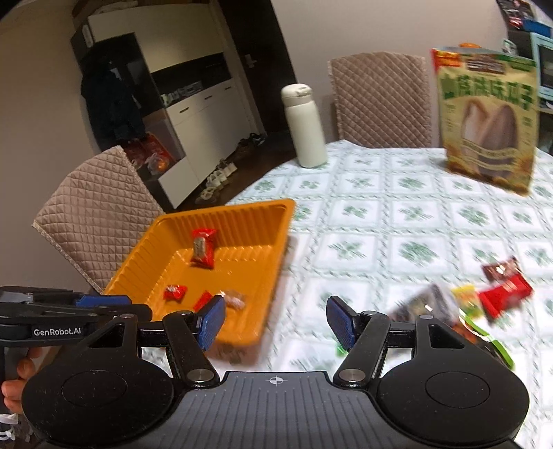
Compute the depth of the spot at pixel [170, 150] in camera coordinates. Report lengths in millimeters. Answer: 2057 mm
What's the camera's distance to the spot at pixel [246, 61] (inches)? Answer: 101.5 in
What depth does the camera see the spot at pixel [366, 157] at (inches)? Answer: 21.0 in
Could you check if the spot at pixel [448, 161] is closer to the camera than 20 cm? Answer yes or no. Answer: no
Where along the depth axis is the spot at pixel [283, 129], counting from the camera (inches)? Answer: 119.9 in
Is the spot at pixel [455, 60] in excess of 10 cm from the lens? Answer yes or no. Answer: yes
